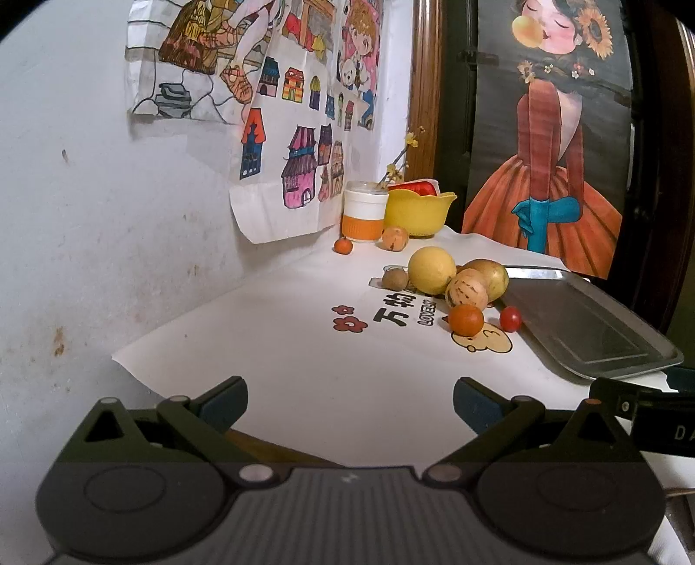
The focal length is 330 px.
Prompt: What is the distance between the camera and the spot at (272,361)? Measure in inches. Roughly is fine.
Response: 9 inches

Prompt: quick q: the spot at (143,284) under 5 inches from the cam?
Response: no

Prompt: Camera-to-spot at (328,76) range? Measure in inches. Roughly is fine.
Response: 16 inches

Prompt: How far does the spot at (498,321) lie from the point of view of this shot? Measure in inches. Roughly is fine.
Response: 13 inches

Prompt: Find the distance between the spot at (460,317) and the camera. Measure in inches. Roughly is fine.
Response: 11 inches

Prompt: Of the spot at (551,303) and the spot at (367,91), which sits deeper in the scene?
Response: the spot at (367,91)

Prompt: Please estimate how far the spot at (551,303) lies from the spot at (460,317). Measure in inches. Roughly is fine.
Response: 8 inches

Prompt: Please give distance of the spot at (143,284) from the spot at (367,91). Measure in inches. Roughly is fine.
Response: 24 inches

